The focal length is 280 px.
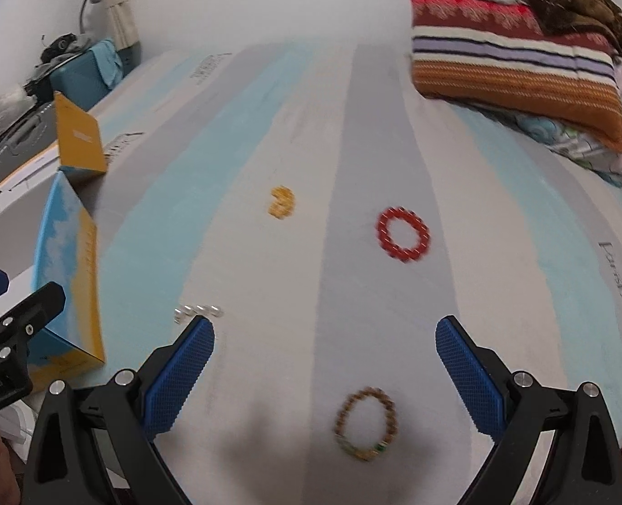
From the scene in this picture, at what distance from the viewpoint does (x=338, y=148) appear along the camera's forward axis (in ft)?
1.504

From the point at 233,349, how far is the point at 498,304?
287mm

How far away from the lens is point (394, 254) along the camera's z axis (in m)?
0.311

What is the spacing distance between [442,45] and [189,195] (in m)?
0.735

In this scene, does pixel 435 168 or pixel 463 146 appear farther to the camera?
pixel 463 146

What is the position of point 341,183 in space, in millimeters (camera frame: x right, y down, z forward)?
(44, -100, 392)

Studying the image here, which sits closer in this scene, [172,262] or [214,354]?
[214,354]

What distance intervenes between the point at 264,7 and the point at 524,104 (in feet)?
3.350

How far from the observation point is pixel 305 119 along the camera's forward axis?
1.759 ft

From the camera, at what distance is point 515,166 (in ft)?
1.452

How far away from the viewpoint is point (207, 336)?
105 millimetres

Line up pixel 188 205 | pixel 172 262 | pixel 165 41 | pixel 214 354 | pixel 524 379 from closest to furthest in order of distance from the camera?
pixel 524 379 → pixel 214 354 → pixel 172 262 → pixel 188 205 → pixel 165 41

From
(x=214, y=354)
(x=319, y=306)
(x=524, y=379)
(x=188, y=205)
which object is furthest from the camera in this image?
(x=188, y=205)

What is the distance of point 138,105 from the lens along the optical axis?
684 millimetres

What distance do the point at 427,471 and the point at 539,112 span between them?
2.665 feet

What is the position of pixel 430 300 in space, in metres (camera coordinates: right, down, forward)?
(0.125, 0.052, 0.274)

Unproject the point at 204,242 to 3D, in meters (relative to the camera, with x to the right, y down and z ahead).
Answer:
(-0.130, -0.012, 0.326)

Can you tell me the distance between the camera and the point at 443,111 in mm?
594

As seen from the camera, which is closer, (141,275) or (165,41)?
(141,275)

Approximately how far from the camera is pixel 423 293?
28.0 centimetres

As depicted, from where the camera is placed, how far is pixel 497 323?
25.0cm

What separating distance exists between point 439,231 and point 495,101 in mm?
546

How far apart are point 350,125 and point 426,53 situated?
0.379 metres
